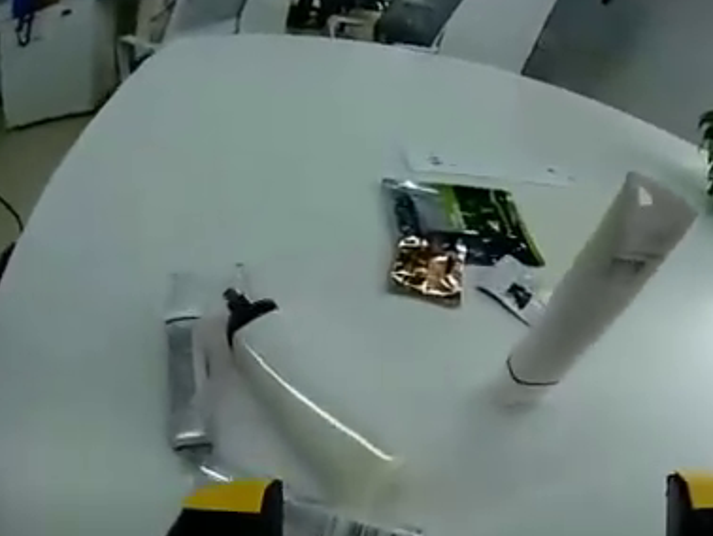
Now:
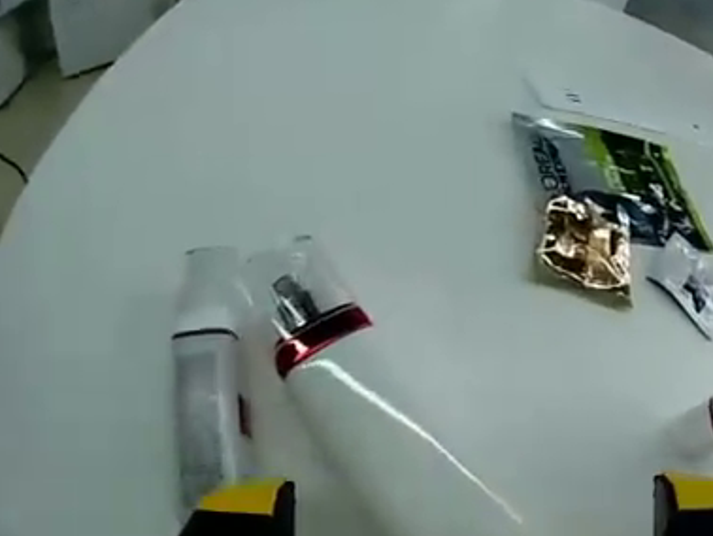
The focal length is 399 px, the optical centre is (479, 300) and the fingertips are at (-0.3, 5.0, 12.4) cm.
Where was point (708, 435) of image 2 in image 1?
[510, 379]
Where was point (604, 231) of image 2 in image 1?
[442, 257]
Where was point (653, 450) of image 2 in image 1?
[479, 398]
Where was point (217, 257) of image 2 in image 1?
[188, 278]
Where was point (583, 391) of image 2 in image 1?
[423, 358]
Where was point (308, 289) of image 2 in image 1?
[245, 291]
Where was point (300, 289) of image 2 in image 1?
[239, 295]
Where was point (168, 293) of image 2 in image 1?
[156, 300]
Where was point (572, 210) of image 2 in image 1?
[418, 245]
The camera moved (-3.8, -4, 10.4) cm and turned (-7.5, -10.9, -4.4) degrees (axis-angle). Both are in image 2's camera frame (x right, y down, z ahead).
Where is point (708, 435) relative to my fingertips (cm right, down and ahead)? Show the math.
Same point in image 1: (510, 379)
Lens distortion: too large to triangulate
Estimated depth: about 15.5 cm
Right of the camera: about 10.6 cm
Down from the camera: about 6.3 cm
Offset = (right, down, depth) - fingertips = (10.6, 6.3, 15.5) - (-0.3, 5.0, 12.4) = (10.9, 1.3, 3.1) cm
Between the fingers? no
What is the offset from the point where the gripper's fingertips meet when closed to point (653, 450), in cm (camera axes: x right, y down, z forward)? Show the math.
Same point in image 1: (479, 398)
Lens distortion: too large to triangulate
Estimated depth: about 17.4 cm
Right of the camera: about 8.7 cm
Down from the camera: about 7.4 cm
Offset = (right, down, depth) - fingertips = (8.7, 7.4, 17.4) - (-0.3, 5.0, 12.4) = (9.0, 2.4, 5.0) cm
Between the fingers? no
